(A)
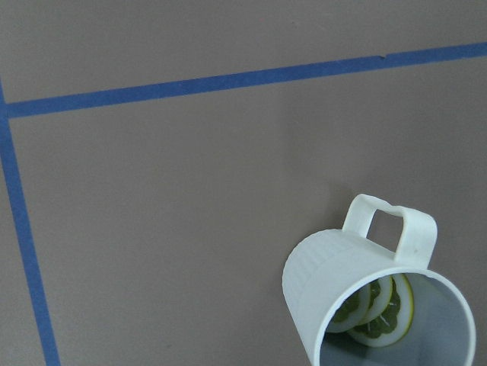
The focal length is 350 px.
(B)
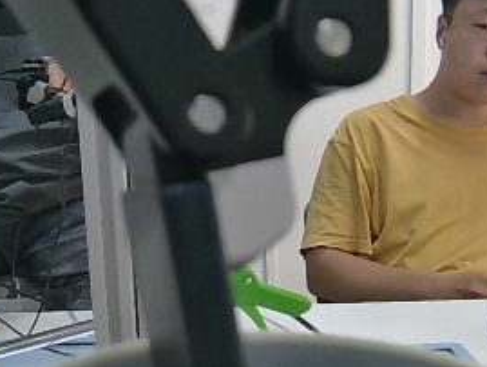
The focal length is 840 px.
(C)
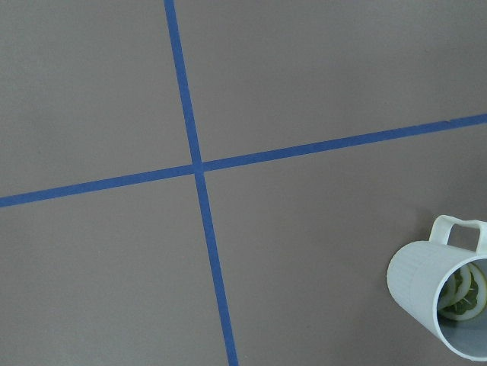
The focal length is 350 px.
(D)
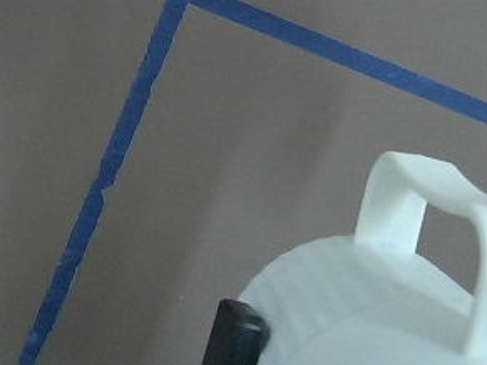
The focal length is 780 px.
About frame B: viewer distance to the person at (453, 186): 160.1 centimeters
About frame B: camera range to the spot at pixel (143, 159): 12.2 centimeters
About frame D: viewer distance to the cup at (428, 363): 17.6 centimeters
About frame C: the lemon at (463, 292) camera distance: 33.9 centimeters
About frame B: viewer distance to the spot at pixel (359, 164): 162.1 centimeters
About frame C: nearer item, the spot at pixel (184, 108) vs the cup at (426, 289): the cup at (426, 289)
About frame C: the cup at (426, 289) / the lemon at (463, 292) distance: 7.9 centimeters
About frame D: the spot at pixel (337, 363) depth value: 18.5 centimeters
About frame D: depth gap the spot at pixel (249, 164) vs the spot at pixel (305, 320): 17.1 centimeters
